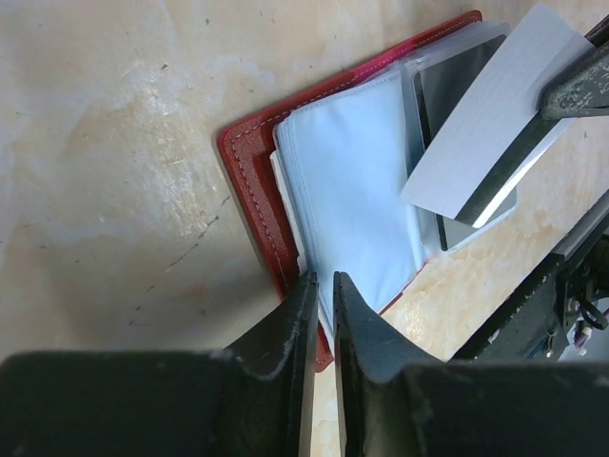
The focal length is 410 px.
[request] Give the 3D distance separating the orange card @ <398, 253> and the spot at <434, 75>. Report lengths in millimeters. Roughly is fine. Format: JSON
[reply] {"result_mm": null}
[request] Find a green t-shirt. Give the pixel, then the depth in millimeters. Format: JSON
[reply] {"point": null, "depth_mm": null}
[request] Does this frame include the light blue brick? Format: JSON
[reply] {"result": false}
[request] Estimate depth: the credit card @ <495, 123>. Report lengths in millimeters. Roughly is fine. Format: JSON
[reply] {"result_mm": 164}
[request] distance camera the spot at <153, 249>
Report lengths in millimeters. Roughly is fine. Format: JSON
[reply] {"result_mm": 116}
